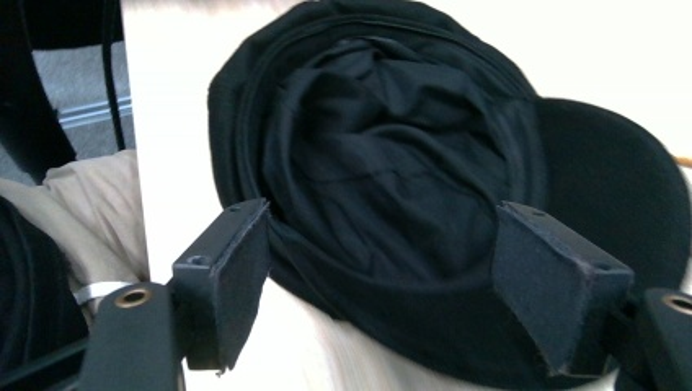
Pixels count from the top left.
depth from camera for the black cap at pixel (392, 171)
(in mm) A rough figure will do. Reply in plain English.
The black cap at pixel (392, 171) is at a depth of 217 mm.

How much is the distance from point (208, 98) to point (575, 266)? (in mm) A rough figure will do. Reply in plain English.
Point (575, 266) lies at a distance from point (208, 98) of about 215 mm.

What depth would a depth sensor at the camera report for point (181, 131)? (in mm) A rough figure will do. Reply in plain English.
The range from the camera to point (181, 131) is 259 mm.

What is the distance between the camera and point (167, 72)? (in mm) A rough figure will do. Reply in plain English.
The camera's distance to point (167, 72) comes out to 290 mm.

Out of point (208, 98) and point (575, 266), which is closer in? Reply in plain English.
Checking point (208, 98) against point (575, 266), the one with less depth is point (575, 266).

Find out if point (314, 180) is farther than 90 mm from the camera
Answer yes or no.
yes

So how far is point (568, 114) from point (181, 131)? (in mm) A rough figure will do. Reply in plain English.
A string stretched from point (568, 114) to point (181, 131) would measure 269 mm.

Point (568, 114) — depth? (in mm) A rough figure will do. Reply in plain English.
From the viewpoint of this photo, point (568, 114) is 233 mm away.

